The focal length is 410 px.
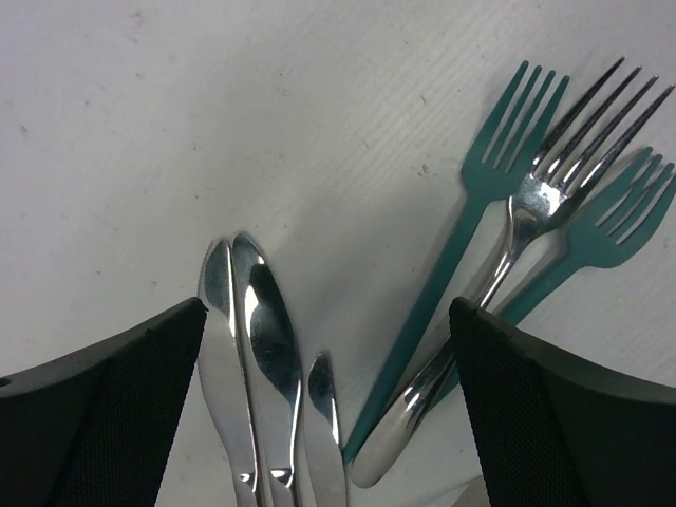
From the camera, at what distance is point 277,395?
0.18 metres

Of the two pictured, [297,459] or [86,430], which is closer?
[86,430]

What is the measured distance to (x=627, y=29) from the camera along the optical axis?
0.484 ft

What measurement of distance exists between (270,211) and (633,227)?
14.3 centimetres

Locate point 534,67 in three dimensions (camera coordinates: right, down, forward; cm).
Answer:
(7.2, -7.1, 15.3)

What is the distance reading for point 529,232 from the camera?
161 mm

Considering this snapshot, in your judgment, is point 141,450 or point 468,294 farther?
point 468,294

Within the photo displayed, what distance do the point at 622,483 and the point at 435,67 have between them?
144mm

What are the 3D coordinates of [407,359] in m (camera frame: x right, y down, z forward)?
(0.027, 0.044, 0.176)

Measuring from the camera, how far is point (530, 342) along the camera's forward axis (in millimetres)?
101

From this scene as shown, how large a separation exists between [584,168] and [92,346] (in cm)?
17.2

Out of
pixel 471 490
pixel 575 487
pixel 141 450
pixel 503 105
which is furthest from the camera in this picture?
pixel 471 490

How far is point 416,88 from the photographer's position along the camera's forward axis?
16.0 cm

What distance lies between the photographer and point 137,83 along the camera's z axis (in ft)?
0.57

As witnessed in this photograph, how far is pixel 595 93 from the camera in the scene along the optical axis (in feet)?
0.50

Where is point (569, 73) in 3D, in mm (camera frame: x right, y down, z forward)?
(84, -68, 152)

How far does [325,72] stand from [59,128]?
121 millimetres

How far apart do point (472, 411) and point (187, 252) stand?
132 mm

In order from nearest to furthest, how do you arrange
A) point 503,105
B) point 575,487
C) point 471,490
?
point 575,487, point 503,105, point 471,490

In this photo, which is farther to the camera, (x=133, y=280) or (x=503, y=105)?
(x=133, y=280)

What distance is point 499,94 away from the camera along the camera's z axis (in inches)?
6.14

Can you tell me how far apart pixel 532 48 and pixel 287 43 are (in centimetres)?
9.4

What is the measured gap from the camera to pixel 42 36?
0.575 ft
